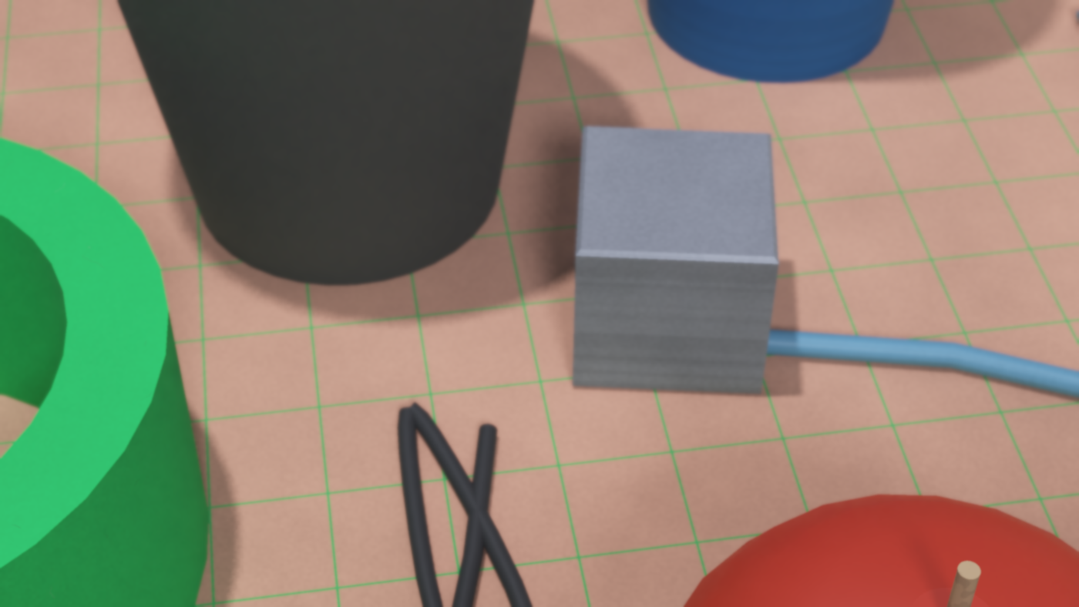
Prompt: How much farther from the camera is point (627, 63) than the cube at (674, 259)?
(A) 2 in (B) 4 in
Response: (B)

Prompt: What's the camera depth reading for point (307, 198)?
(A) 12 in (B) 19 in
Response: (A)

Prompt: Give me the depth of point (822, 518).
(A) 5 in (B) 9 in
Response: (B)

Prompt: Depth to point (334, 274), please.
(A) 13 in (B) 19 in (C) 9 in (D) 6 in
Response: (A)

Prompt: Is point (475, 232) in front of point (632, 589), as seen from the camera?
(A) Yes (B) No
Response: (B)

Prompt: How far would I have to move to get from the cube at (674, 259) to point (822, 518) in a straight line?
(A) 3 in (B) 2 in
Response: (A)

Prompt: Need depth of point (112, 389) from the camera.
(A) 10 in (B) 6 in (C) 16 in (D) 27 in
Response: (A)

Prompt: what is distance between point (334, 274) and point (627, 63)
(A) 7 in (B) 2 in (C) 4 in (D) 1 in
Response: (C)

